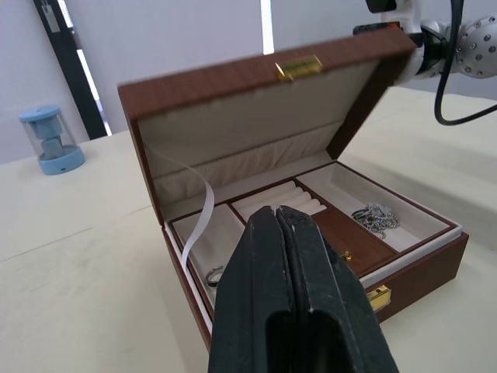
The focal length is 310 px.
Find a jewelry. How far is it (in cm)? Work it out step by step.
Pixel: (211, 280)
Edge pixels: (208, 285), (218, 267)
Size in pixels = sqrt((218 - 208)^2 + (285 - 267)^2) = 21 px
Actual size: about 1.7 cm
Depth = focal length * actual size / size in pixels = 310 * 1.7 / 21 = 25.1 cm
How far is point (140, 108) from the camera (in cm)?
17.5
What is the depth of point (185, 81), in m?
0.19
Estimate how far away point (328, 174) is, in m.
0.36
